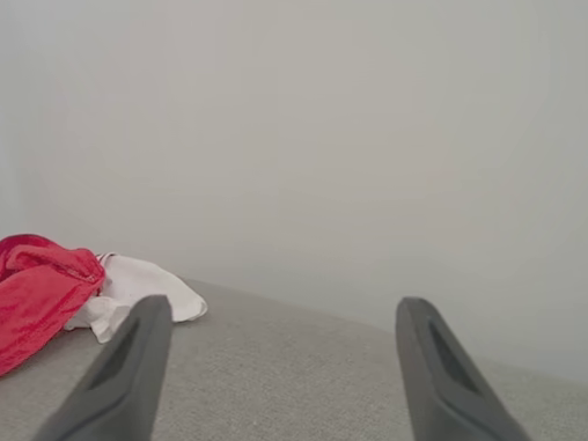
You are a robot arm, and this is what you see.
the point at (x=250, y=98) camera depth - 71.8 cm.
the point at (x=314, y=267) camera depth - 74.9 cm.
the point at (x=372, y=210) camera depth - 67.9 cm.
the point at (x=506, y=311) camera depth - 63.1 cm.
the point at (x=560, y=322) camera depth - 60.4 cm.
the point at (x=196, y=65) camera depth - 74.8 cm.
